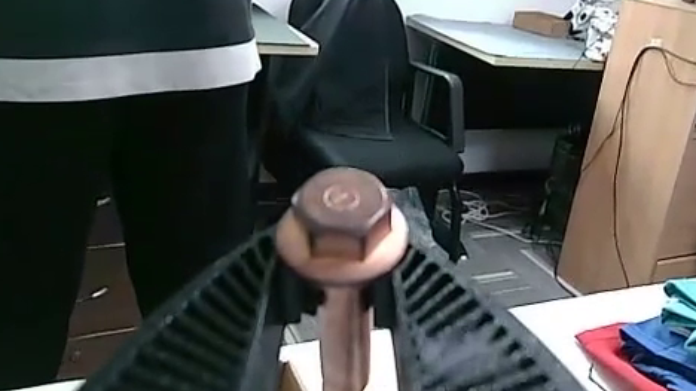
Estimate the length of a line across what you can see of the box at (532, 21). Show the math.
Real size: about 19.2 cm
Edge pixels: (513, 16), (568, 30)
Size in the image = sqrt((568 - 513)^2 + (30 - 16)^2) = 57 px
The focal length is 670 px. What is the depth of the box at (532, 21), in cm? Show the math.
Distance = focal length * real size / size in the image = 670 * 19.2 / 57 = 225.7 cm
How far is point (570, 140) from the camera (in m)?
2.189
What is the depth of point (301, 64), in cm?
180.0
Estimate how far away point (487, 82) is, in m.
2.205
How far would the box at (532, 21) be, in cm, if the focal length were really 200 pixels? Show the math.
Distance = focal length * real size / size in the image = 200 * 19.2 / 57 = 67.4 cm
